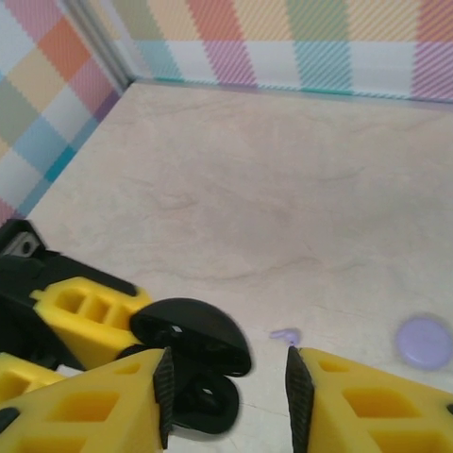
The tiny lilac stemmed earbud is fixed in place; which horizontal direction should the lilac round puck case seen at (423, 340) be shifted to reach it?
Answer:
Left
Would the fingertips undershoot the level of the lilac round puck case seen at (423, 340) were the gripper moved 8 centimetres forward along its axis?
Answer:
Yep
